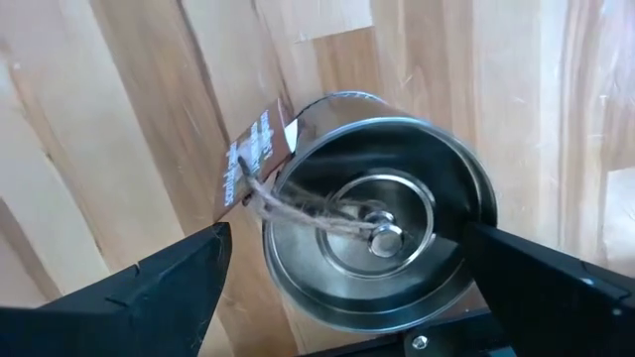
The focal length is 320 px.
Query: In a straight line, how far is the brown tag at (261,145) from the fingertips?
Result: 1.7 in
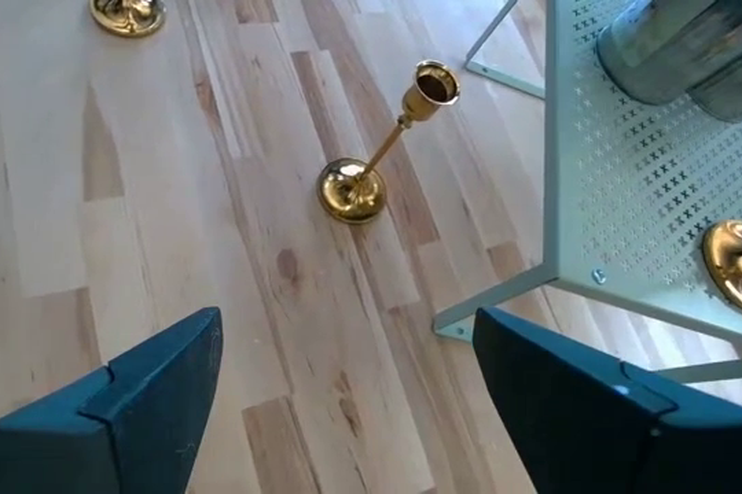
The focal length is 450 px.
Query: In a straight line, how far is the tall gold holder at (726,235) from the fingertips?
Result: 13.1 in
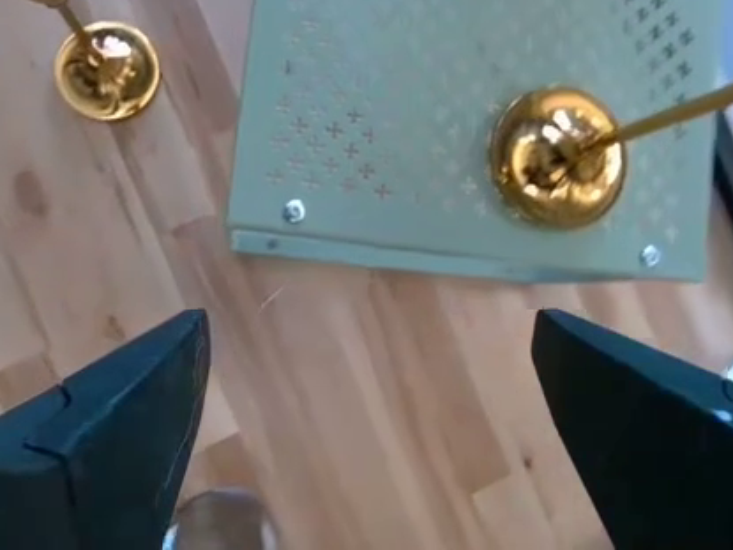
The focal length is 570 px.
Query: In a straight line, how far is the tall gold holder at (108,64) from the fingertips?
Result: 12.9 in
